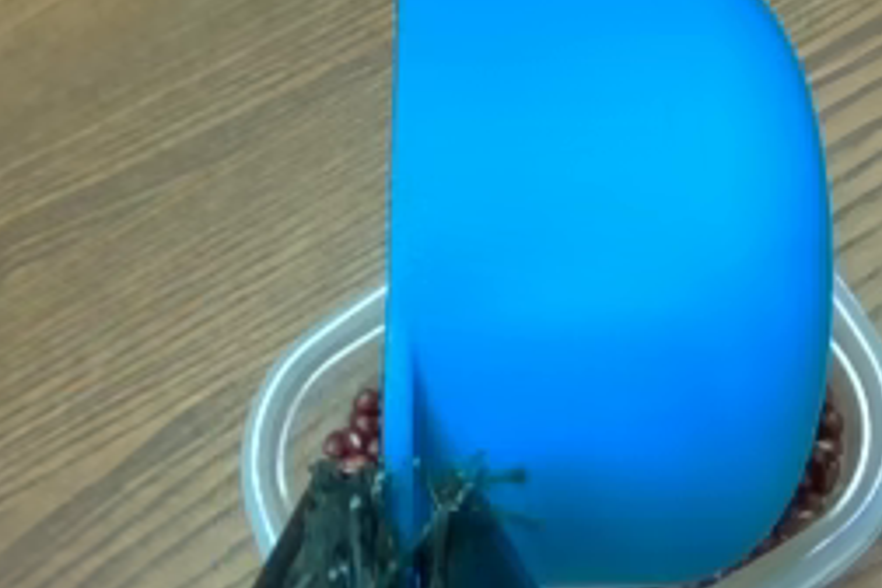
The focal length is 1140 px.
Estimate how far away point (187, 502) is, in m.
0.369
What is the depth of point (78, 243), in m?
0.420
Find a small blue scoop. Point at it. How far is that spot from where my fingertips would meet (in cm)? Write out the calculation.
Where the fingertips would meet: pixel (421, 544), depth ≈ 9.5 cm
Small blue scoop: pixel (610, 218), depth ≈ 9.8 cm
Forward = object depth - fingertip depth = 9.8 - 9.5 = 0.3 cm
Right of the fingertips ≈ 1.6 cm
Down from the fingertips ≈ -2.7 cm
Straight-line distance = √(forward² + right² + down²) = √(0.3² + 1.6² + (-2.7)²) = 3.2 cm
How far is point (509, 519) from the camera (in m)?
0.098
